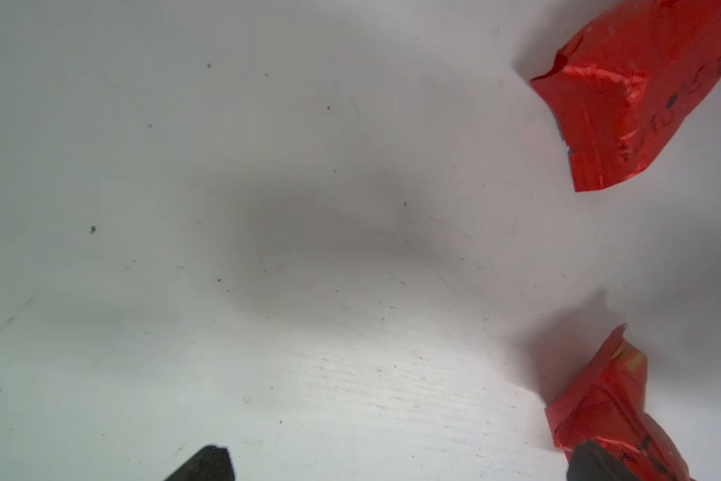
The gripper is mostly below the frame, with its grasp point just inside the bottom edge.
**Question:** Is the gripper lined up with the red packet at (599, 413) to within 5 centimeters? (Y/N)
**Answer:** N.

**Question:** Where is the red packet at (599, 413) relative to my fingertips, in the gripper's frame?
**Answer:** 7.4 centimeters right; 2.3 centimeters down; 3.4 centimeters forward.

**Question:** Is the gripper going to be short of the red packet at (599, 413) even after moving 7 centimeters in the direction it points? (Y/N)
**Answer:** N.

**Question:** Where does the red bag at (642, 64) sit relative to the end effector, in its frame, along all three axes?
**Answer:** 7.9 centimeters right; 8.8 centimeters up; 7.1 centimeters forward.

